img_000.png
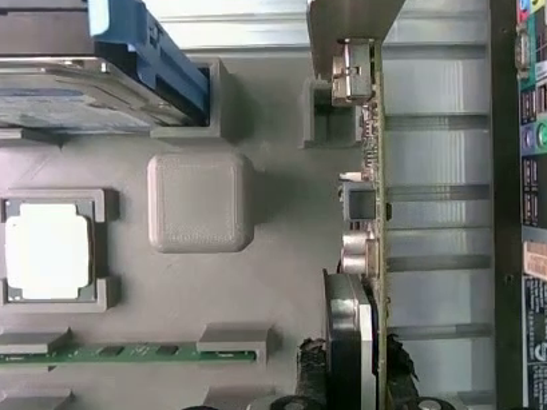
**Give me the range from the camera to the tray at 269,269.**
11.6 inches

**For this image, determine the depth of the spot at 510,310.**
10.8 inches

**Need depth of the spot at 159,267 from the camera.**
11.7 inches

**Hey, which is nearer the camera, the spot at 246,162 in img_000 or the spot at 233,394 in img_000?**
the spot at 246,162 in img_000

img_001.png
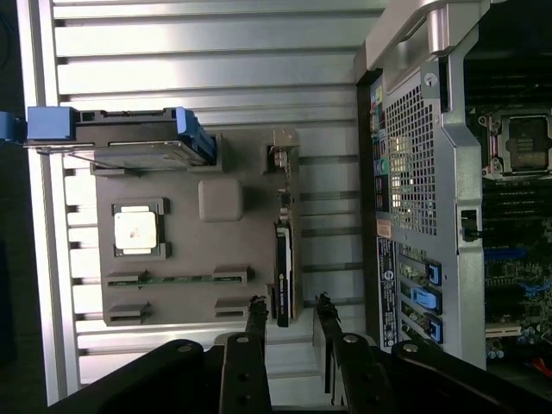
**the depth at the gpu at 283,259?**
11.6 inches

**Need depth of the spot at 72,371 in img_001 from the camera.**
14.7 inches

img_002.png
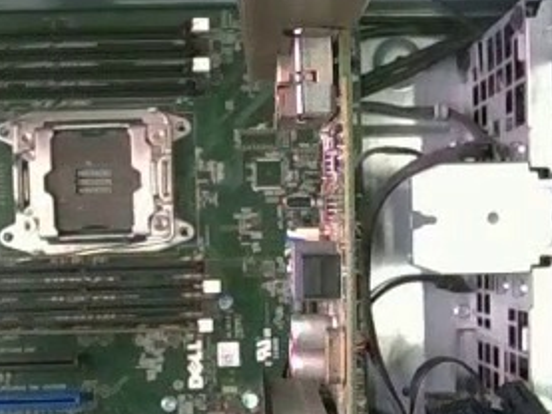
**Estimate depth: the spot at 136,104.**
16.7 inches

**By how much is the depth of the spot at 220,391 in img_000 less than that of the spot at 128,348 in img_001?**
3.3 inches

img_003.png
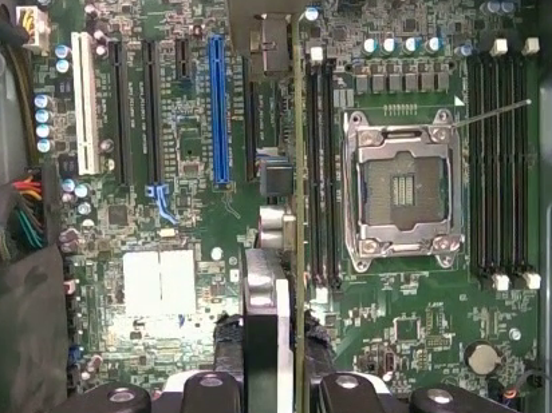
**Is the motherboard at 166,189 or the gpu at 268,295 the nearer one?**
the gpu

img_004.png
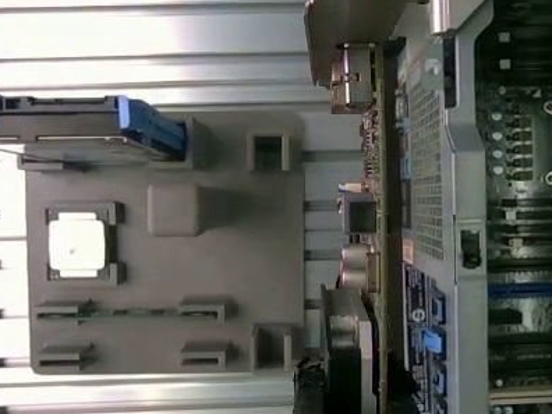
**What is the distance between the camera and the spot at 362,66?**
5.6 inches

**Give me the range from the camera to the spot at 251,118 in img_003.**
13.0 inches

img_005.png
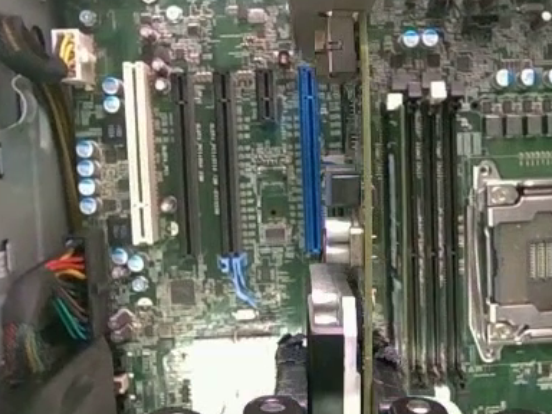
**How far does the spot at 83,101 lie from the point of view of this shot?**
11.0 inches

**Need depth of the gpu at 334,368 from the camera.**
5.3 inches

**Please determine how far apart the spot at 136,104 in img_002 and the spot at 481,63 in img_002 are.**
7.2 inches

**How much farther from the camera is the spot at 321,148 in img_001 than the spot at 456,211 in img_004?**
4.0 inches

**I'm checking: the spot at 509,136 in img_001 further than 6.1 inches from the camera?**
yes

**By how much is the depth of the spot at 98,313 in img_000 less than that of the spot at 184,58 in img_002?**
4.9 inches

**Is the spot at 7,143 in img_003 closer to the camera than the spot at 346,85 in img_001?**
yes

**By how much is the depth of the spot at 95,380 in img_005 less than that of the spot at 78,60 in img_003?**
2.3 inches

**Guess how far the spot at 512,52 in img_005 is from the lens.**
10.7 inches

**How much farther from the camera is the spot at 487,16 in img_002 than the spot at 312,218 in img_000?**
5.7 inches

